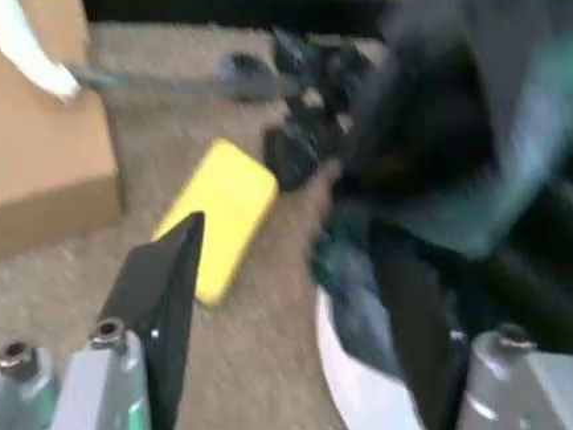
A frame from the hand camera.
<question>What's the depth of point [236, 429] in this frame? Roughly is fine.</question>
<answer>32 cm</answer>
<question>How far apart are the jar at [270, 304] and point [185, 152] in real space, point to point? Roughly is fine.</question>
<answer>not visible</answer>
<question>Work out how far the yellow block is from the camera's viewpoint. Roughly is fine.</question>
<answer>37 cm</answer>
